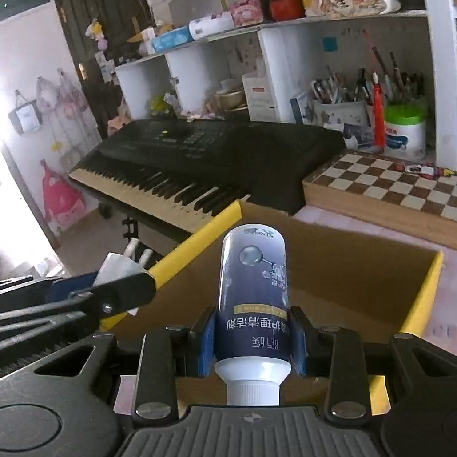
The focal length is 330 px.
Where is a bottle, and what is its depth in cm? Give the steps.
Position in the image: (252, 335)
Edge pixels: (217, 315), (287, 315)
Size in pixels = 287 - 217 = 70 px
True size ≈ 2.7 cm
Distance = focal length · true size / size in pixels = 330 · 2.7 / 70 = 12.7 cm
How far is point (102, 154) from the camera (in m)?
1.073
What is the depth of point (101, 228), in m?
2.273
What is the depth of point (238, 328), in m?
0.119
